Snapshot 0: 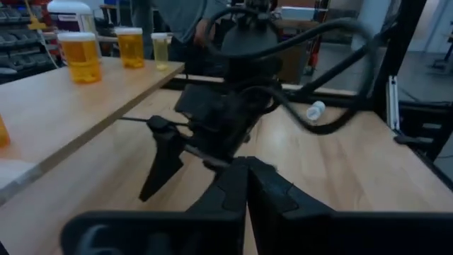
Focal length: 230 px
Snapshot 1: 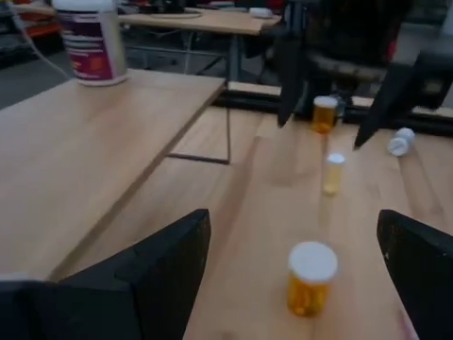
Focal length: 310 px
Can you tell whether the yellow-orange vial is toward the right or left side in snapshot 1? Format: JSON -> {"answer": "right"}
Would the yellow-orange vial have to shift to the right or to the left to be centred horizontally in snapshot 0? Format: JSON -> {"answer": "right"}
